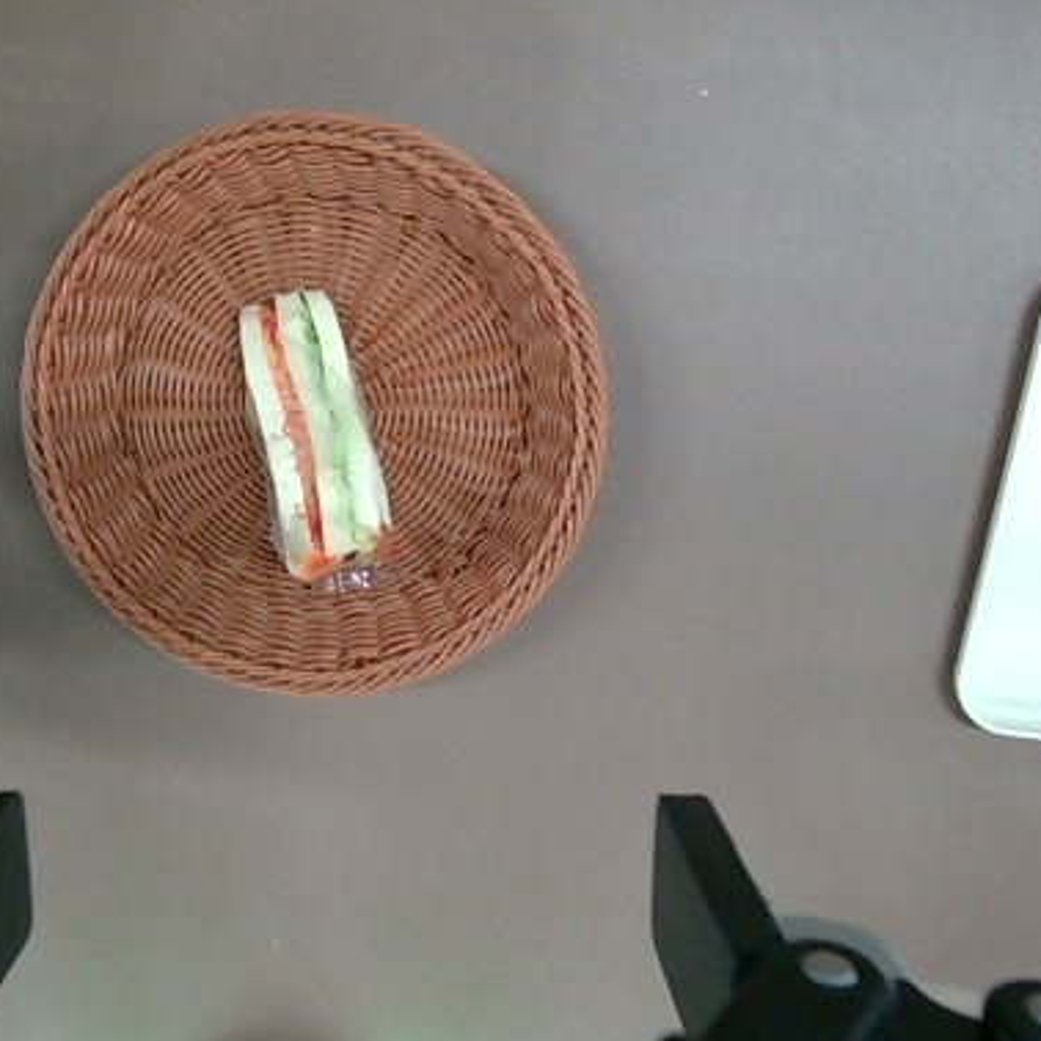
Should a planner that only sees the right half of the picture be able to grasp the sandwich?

no

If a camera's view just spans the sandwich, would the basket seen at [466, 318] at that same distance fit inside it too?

no

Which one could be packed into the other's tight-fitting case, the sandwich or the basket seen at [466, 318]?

the sandwich

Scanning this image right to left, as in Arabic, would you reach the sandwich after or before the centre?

after

